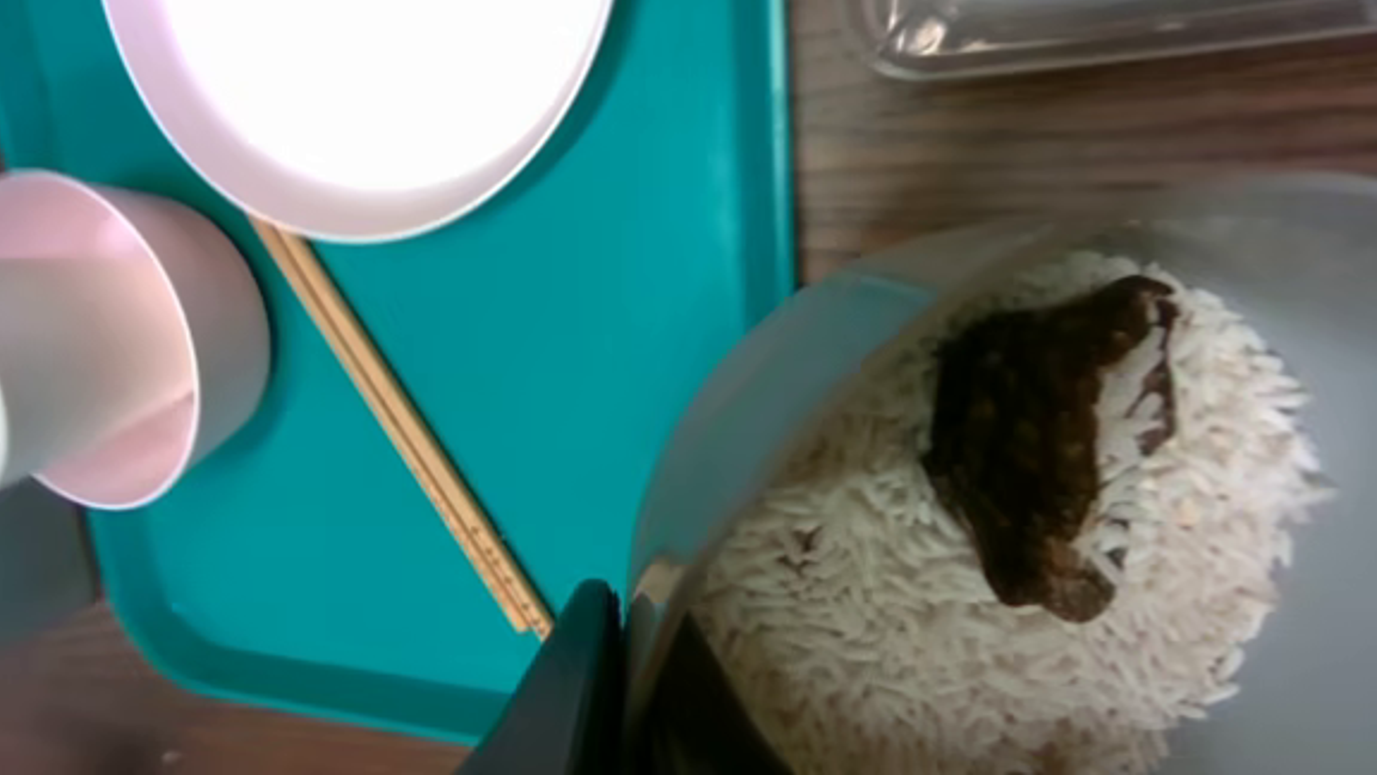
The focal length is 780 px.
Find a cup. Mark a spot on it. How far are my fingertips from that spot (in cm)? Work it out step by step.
Where the fingertips would meet: pixel (622, 627), depth ≈ 9.5 cm
Cup: pixel (27, 355), depth ≈ 22.5 cm
Ahead = object depth - fingertip depth = 22.5 - 9.5 = 13.0 cm
Right of the fingertips ≈ -17.5 cm
Down from the fingertips ≈ -3.1 cm
Total distance = sqrt(ahead^2 + right^2 + down^2) = sqrt(13.0^2 + (-17.5)^2 + (-3.1)^2) = 22.0 cm
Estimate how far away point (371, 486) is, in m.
0.297
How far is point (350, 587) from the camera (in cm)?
31.3
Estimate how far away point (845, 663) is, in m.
0.111
